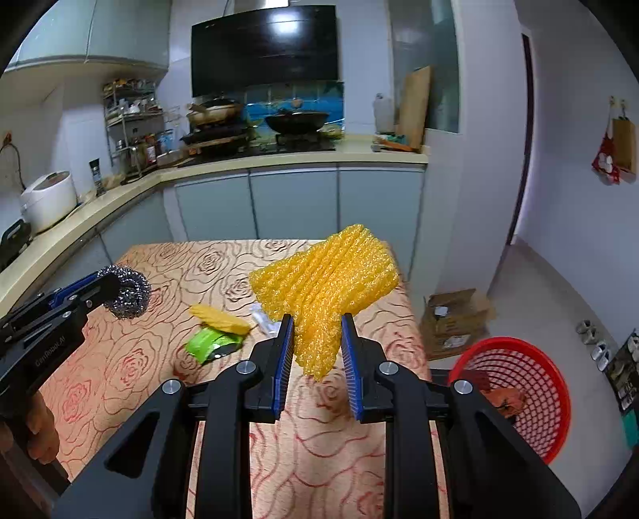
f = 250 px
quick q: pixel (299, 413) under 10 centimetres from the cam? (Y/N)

N

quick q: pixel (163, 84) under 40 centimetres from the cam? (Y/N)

N

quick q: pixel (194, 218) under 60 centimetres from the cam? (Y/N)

N

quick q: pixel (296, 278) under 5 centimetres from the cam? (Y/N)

N

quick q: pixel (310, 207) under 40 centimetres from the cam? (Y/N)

N

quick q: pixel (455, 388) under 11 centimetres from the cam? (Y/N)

Y

